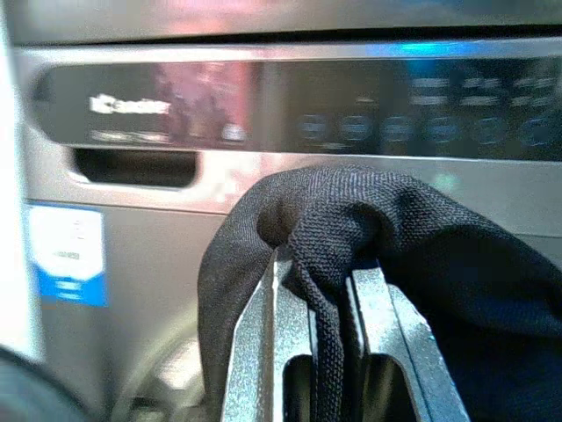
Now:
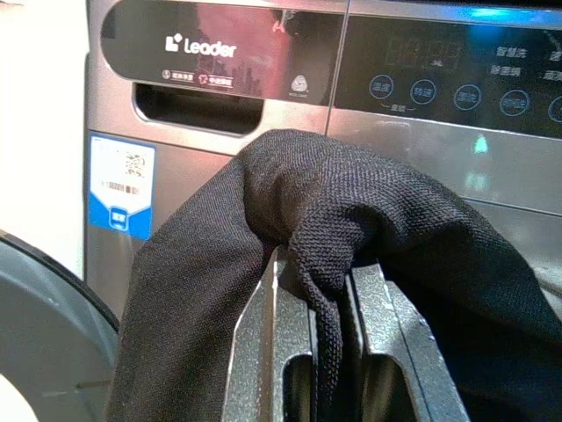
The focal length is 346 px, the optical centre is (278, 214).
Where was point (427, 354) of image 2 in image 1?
on the gripper
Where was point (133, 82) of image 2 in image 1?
[69, 147]
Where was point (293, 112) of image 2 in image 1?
[230, 161]
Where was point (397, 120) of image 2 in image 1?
[333, 158]
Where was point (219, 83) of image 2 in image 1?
[153, 139]
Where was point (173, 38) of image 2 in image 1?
[102, 99]
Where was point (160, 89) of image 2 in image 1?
[96, 151]
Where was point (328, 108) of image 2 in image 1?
[264, 153]
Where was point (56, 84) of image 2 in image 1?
out of view
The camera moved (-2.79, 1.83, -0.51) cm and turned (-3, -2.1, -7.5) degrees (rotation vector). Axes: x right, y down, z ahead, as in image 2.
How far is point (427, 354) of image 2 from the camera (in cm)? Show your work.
Same point in image 1: it moves with the camera, so can't triangulate
Depth by eye ≈ 6.9 cm
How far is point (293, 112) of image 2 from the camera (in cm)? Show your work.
Same point in image 1: (230, 161)
Lens distortion: small
Without the rotation = (230, 161) rotated by (3, 2.1, 7.5) degrees = (251, 138)
Shift in x = 251 − 293 = -42 px
Pixels from centre = 251 − 278 = -27 px
Depth = (focal length × move right − pixels from centre × move ahead) / shift = (346 × (-2.79) − (-27) × (-0.51)) / (-42) = (-965.34 − 13.77) / (-42) = -979.11 / (-42) = 23.3 cm
